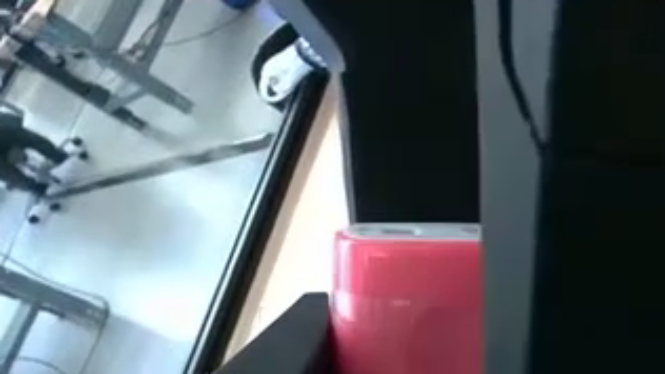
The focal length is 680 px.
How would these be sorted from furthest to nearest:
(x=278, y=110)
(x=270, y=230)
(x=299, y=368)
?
(x=278, y=110) > (x=270, y=230) > (x=299, y=368)

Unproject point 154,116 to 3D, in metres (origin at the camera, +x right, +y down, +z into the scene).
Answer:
(-0.937, -0.369, 3.677)

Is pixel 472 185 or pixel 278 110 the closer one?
pixel 472 185

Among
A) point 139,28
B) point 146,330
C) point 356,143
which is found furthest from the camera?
point 139,28

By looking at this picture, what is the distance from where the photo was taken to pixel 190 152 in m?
3.330

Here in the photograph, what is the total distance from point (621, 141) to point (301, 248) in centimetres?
45.6

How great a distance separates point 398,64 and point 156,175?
3.498 meters

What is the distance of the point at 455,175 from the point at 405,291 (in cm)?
4.5

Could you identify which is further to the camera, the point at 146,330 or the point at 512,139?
the point at 146,330

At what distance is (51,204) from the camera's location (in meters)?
3.814

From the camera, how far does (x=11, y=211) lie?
3567 millimetres

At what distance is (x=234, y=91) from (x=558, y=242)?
3301mm

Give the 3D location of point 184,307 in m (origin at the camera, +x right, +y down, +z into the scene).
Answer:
(-0.567, 0.467, 2.629)

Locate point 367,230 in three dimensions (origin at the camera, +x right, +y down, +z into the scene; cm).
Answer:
(0.5, 0.6, 9.2)

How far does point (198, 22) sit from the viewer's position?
3.678 metres

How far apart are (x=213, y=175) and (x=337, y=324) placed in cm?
300.8

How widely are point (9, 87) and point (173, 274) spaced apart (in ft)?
5.137

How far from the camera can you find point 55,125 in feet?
12.218

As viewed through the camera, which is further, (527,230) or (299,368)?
(299,368)

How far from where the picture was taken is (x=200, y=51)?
3671mm

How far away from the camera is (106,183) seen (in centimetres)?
384.3

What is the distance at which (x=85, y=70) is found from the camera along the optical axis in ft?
11.732

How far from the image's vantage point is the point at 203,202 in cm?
297.1
